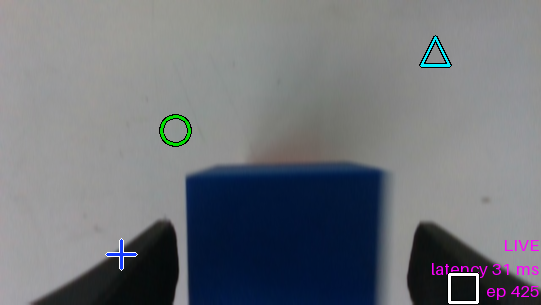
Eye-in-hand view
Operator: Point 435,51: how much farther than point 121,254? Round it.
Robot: 6 inches farther.
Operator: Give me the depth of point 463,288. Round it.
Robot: 3 inches from the camera.
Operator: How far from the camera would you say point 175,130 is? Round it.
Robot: It's 10 inches away.
